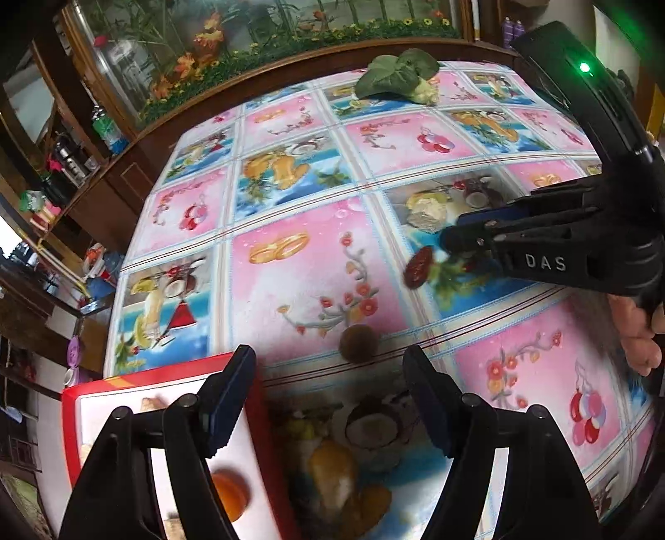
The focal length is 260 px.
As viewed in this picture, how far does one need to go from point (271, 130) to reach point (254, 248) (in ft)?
0.782

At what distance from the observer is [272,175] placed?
27.2cm

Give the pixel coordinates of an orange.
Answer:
[229, 494]

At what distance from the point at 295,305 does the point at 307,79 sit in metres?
1.184

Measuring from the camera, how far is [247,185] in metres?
0.274

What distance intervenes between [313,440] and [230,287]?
0.137 meters

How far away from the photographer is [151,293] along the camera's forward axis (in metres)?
0.218

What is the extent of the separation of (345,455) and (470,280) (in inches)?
5.59

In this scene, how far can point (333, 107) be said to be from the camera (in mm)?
341

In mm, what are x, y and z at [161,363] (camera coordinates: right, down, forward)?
(-145, 71, 178)

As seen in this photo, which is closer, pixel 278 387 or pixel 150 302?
pixel 278 387

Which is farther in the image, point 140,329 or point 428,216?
point 140,329

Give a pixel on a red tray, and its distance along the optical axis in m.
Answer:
(166, 376), 0.139 m

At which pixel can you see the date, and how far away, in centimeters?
[419, 268], 17.6 centimeters

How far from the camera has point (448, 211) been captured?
0.637ft

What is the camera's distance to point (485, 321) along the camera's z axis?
0.145 meters

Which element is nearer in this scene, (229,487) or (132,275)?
(229,487)

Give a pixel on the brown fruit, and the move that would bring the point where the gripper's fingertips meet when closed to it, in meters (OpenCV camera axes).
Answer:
(358, 343), offset (0.017, 0.000, 0.012)

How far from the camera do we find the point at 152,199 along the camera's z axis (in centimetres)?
31.0

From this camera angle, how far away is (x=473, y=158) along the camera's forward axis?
0.728ft

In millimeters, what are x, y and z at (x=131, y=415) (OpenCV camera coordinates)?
(-73, 49, 63)
